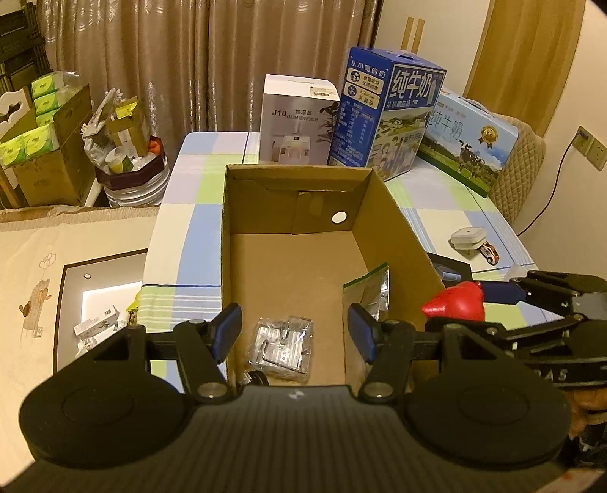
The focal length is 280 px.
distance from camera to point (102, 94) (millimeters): 1155
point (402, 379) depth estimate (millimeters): 63
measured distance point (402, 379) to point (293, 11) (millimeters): 1547
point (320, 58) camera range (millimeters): 1242
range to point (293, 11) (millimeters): 1072
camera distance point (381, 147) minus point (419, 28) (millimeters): -278
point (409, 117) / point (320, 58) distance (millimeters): 1021
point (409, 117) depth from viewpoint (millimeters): 496
